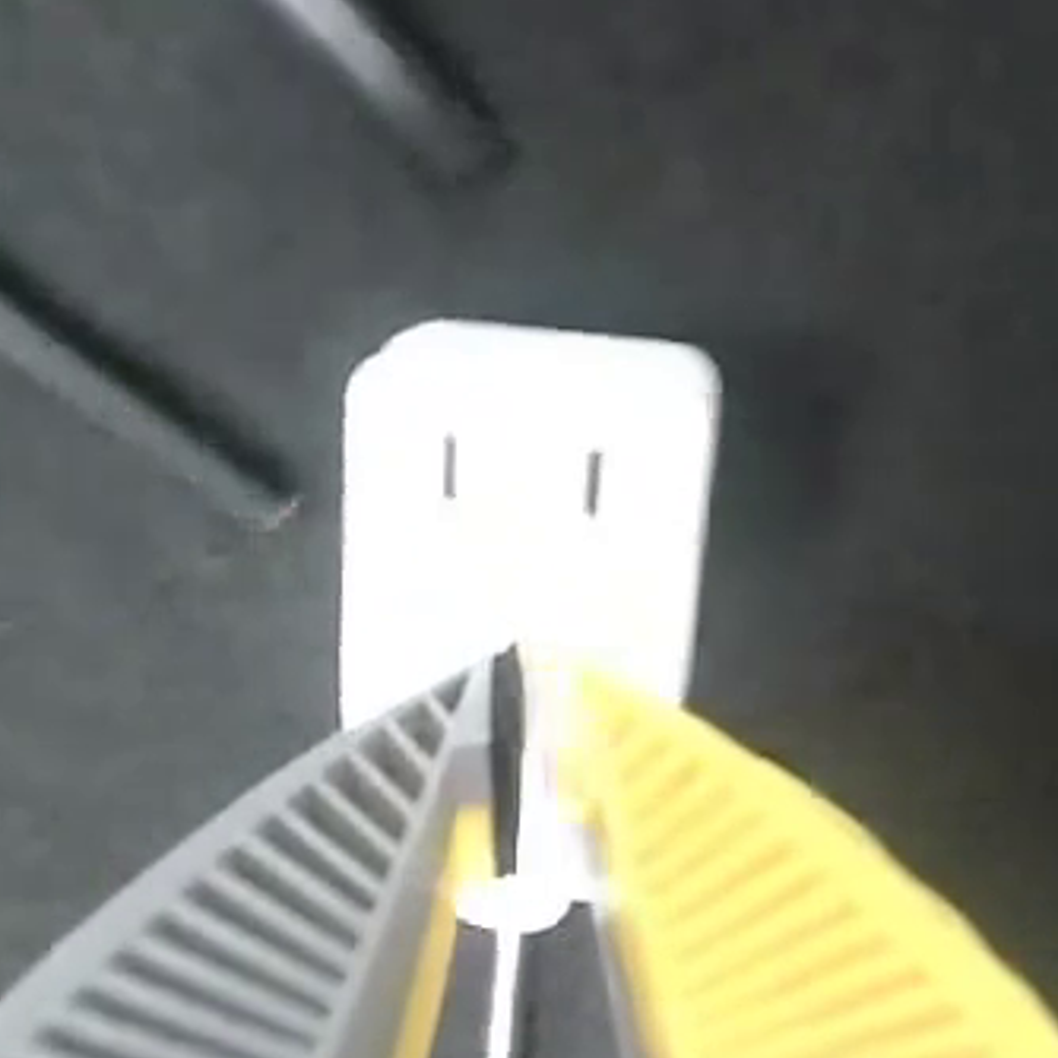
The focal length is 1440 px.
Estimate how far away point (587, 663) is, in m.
0.123
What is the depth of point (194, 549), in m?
0.149
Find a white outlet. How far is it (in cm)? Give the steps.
Location: (527, 464)
Edge pixels: (347, 520), (705, 527)
Apparent size = √((705 − 347)² + (527 − 520)²) = 358 px
Actual size ≈ 3.0 cm
Distance = focal length × actual size ÷ apparent size = 1440 × 3.0 ÷ 358 = 12.1 cm
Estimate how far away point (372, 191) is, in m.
0.138
